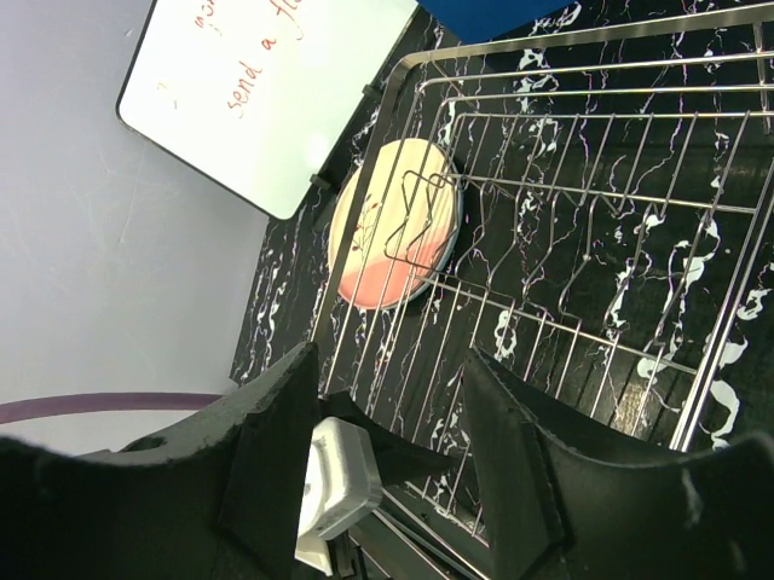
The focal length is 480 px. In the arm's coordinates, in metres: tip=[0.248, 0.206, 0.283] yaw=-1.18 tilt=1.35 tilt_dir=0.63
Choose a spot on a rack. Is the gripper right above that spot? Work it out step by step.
Rack: at (600, 206)
Going straight down, the gripper lands at: (678, 418)
Offset right in the image ≈ -0.021 m
Offset up in the image ≈ 0.174 m
Image right, in the arm's axes = (cos(yaw), sin(yaw)) = (cos(-1.18), sin(-1.18)) = (0.381, -0.925)
Image up, in the arm's axes = (-sin(yaw), cos(yaw)) = (0.925, 0.381)
Move = offset right × image right + offset up × image up = -0.021 × (0.381, -0.925) + 0.174 × (0.925, 0.381) = (0.153, 0.086) m
Target = tip + move = (0.248, 0.206) + (0.153, 0.086) = (0.401, 0.292) m
Length of the move = √(0.153² + 0.086²) = 0.176 m
Lined up (within 0.02 m)? 0.176 ≥ 0.02, so no
